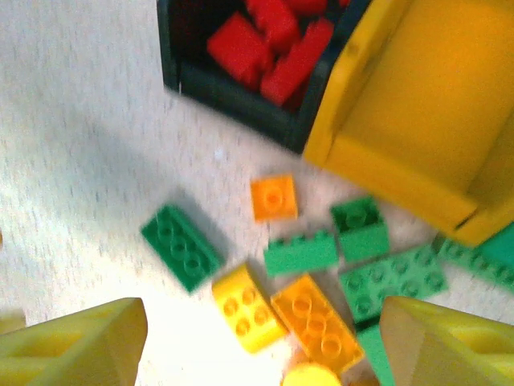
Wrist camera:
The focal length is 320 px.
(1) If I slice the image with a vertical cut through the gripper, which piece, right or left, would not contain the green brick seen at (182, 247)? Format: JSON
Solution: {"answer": "right"}
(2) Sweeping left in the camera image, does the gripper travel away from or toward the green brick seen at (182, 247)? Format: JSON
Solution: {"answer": "toward"}
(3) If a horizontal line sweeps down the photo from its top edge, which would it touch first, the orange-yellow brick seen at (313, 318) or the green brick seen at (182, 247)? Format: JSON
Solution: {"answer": "the green brick"}
